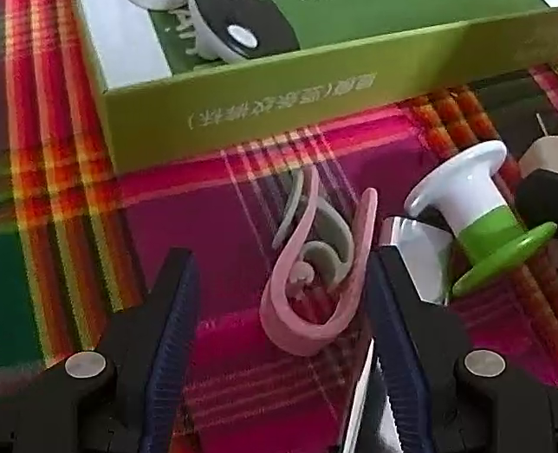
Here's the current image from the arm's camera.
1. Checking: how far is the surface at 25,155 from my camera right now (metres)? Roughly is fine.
0.14
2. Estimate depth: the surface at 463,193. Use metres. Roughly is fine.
0.14
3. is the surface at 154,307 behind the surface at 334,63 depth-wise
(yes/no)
No
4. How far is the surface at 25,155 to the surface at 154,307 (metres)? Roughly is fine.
0.08
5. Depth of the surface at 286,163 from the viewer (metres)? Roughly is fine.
0.16
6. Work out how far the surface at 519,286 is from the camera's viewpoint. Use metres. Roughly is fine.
0.15
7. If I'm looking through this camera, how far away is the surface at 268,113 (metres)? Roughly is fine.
0.15
